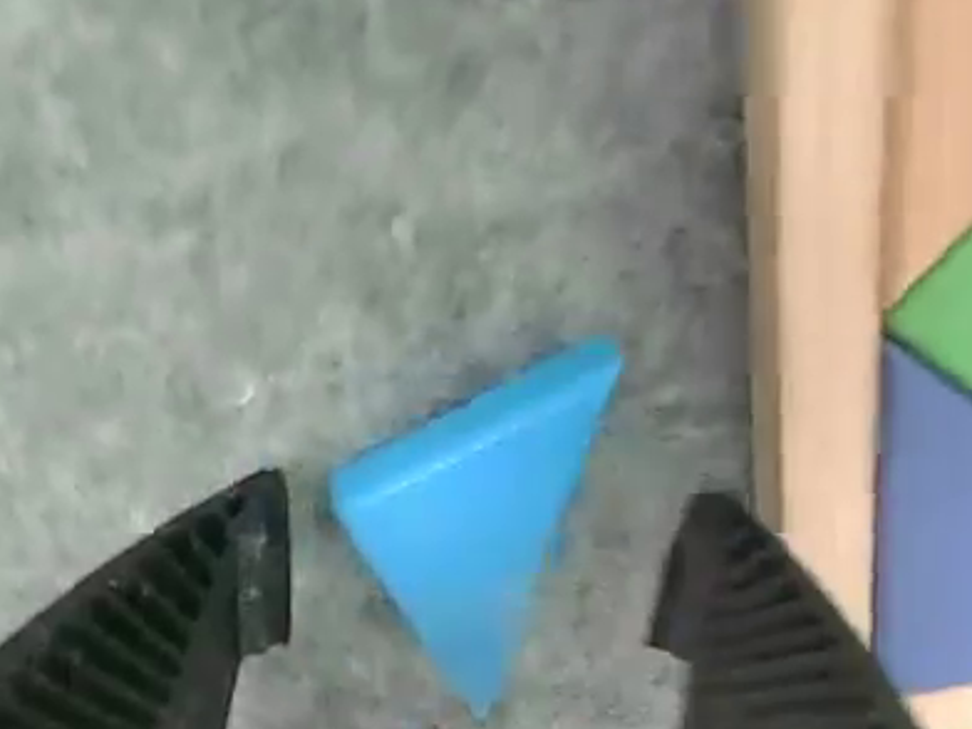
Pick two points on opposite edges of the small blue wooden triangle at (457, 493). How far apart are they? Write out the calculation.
True span ≈ 2.4 cm
Edge pixels: (356, 456), (558, 531)
Apparent span = √((558 − 356)² + (531 − 456)²) = 215 px
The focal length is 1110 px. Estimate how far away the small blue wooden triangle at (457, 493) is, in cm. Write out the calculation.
Depth = focal length × true span / apparent span = 1110 × 2.4 / 215 = 12.4 cm
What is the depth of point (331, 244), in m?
0.114
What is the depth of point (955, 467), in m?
0.119
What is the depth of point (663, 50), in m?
0.108
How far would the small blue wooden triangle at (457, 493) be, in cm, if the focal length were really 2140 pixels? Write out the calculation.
Depth = focal length × true span / apparent span = 2140 × 2.4 / 215 = 23.9 cm
